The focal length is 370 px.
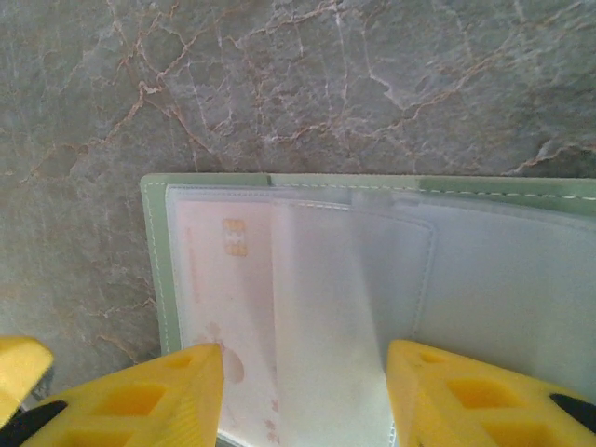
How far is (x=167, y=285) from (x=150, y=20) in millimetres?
99

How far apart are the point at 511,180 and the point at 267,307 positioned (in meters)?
0.074

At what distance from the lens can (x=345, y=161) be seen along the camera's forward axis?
0.316 feet

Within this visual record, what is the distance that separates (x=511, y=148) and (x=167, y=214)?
0.109 metres

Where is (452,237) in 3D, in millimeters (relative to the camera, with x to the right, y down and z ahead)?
(33, 4, 79)

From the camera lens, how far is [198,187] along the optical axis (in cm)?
12.0

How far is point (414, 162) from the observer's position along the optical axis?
86 mm

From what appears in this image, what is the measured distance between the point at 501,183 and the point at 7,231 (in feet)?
1.041

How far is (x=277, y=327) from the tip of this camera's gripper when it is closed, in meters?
0.019

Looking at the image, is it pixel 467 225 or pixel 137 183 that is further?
pixel 137 183

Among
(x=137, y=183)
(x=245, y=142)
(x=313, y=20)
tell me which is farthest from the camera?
(x=137, y=183)

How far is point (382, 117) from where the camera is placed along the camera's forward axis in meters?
0.088

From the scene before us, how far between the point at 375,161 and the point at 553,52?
0.041 meters

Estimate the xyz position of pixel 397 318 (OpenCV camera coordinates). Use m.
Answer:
(0.023, 0.024, 0.089)

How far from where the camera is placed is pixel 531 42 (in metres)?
0.069

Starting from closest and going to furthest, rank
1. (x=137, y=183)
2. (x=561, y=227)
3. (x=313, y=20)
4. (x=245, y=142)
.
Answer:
(x=561, y=227) < (x=313, y=20) < (x=245, y=142) < (x=137, y=183)

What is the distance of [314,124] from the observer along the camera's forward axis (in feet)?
0.327

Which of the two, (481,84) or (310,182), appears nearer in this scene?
(481,84)

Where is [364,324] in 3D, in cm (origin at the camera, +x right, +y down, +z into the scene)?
(1.6, 2.7, 9.4)

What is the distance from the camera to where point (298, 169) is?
105 millimetres

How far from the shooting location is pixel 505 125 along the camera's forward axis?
7.4 centimetres

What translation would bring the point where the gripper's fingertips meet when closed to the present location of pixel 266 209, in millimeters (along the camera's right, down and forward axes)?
(-10, -38, 11)

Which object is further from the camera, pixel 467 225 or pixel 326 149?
pixel 326 149

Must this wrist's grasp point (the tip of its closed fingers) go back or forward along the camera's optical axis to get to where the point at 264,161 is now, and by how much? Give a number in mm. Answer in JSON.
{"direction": "forward", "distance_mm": 19}

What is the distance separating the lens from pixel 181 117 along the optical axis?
0.131 m

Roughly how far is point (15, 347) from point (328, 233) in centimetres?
12.7

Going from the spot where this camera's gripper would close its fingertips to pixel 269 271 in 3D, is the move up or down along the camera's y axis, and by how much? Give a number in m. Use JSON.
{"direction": "up", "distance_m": 0.020}
